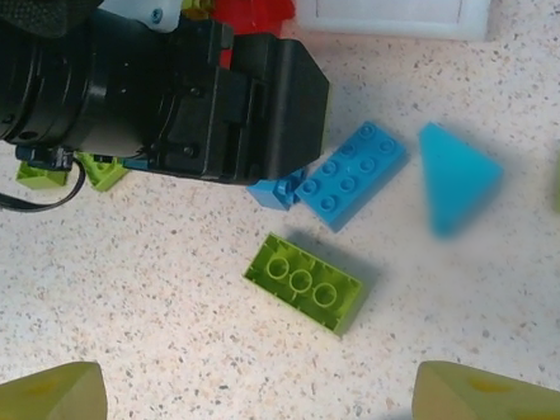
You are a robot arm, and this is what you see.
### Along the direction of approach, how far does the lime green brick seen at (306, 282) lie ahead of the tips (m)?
0.169

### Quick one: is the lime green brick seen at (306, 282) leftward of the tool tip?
nope

